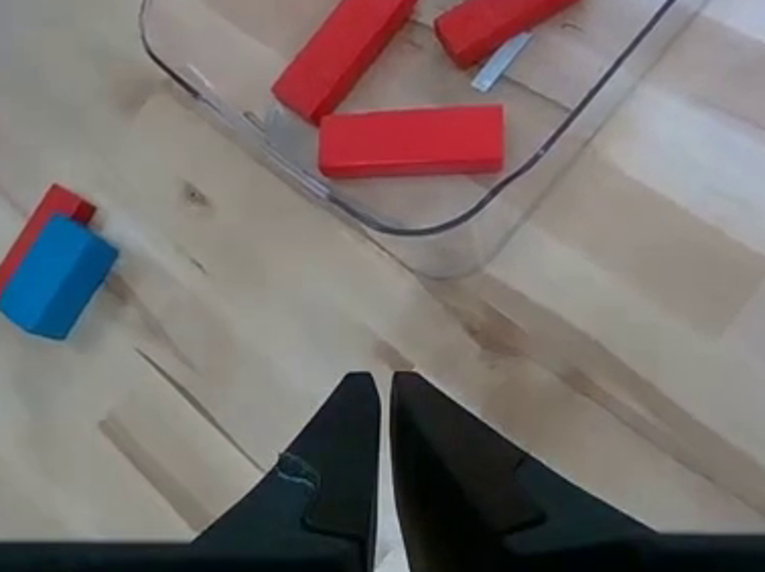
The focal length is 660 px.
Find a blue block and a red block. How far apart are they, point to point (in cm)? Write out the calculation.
Blue block: pixel (72, 258), depth ≈ 34.3 cm
Red block: pixel (368, 17), depth ≈ 34.1 cm
Offset in the image plane ≈ 19.8 cm
Depth offset = 34.3 − 34.1 = 0.2 cm
Straight-line distance = √(offset in the image plane² + depth offset²) = √(19.8² + 0.2²) = 19.8 cm
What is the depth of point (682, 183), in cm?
30.0
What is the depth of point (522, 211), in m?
0.32
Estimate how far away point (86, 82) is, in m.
0.40
